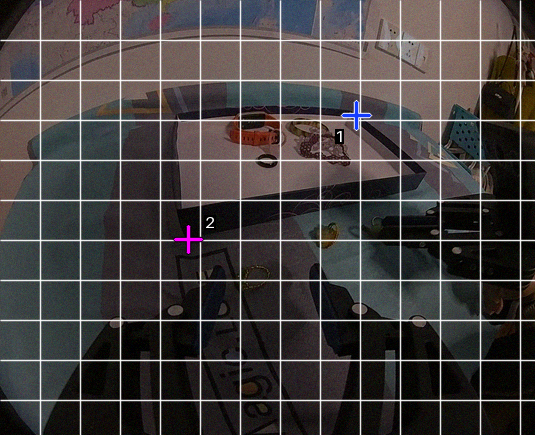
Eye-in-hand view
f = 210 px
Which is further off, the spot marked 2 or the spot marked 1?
The spot marked 1.

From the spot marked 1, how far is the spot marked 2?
33.4 centimetres.

